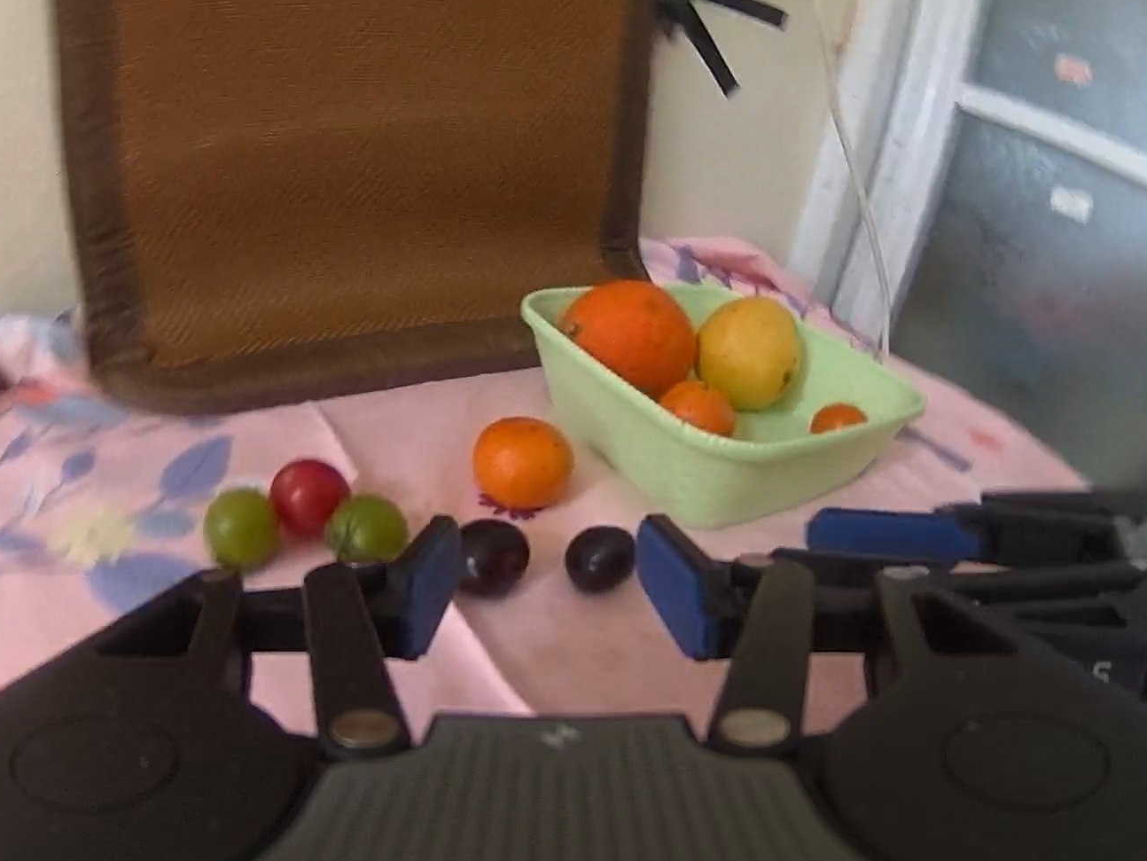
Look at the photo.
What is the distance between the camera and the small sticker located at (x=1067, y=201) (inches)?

17 inches

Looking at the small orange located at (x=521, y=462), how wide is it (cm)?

4 centimeters

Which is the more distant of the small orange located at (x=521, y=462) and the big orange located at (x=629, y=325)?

The big orange

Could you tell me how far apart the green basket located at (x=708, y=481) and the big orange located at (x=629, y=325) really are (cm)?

10 centimeters

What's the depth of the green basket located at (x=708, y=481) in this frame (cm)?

25 centimeters

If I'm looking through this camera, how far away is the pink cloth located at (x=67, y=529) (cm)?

19 centimeters

